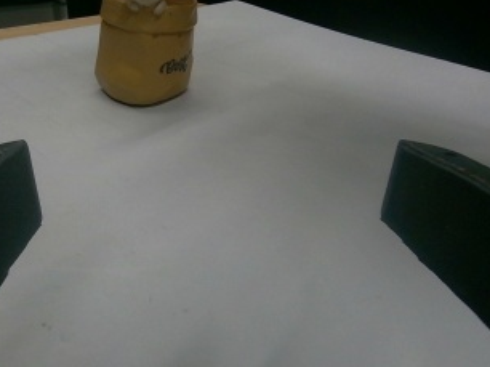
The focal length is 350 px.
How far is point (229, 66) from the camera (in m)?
0.390
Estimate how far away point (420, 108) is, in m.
0.355
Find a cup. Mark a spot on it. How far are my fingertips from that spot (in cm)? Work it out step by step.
Where the fingertips would meet: at (209, 160), depth ≈ 10.8 cm
Cup: at (146, 50), depth ≈ 26.1 cm
Forward = object depth - fingertip depth = 26.1 - 10.8 = 15.3 cm
Right of the fingertips ≈ -4.1 cm
Down from the fingertips ≈ -8.9 cm
Distance = sqrt(forward^2 + right^2 + down^2) = sqrt(15.3^2 + (-4.1)^2 + (-8.9)^2) = 18.2 cm
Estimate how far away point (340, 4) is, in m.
0.630
